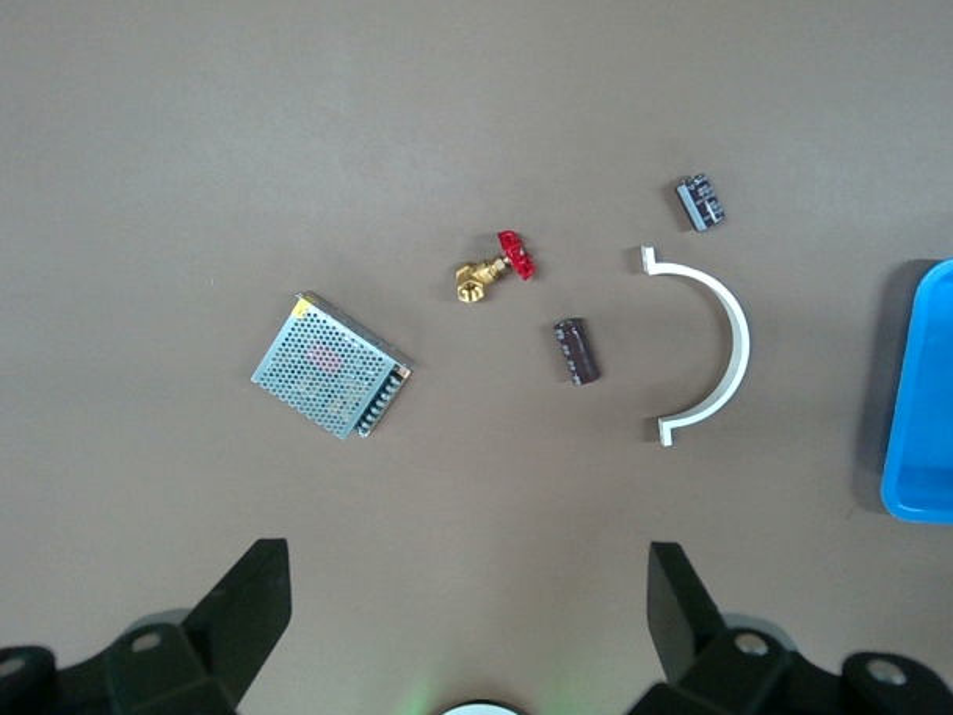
Operator: Is the closest approach of the TCP's axis to the dark cylindrical capacitor within 40 mm?
Robot: No
Operator: What is the depth value of the dark cylindrical capacitor (millimeters)? No need to be exact.
Robot: 592 mm
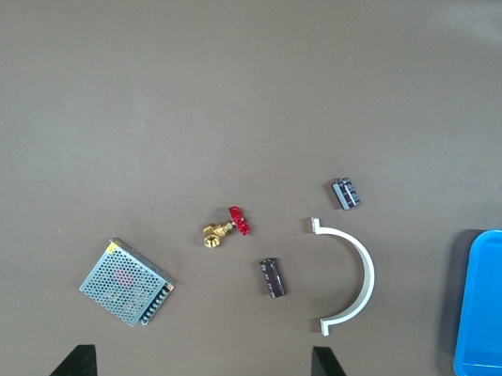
Operator: Is the closest approach of the TCP's axis to the dark cylindrical capacitor within 50 mm?
Robot: No
Operator: What is the depth value of the dark cylindrical capacitor (millimeters)? No need to be exact.
Robot: 604 mm
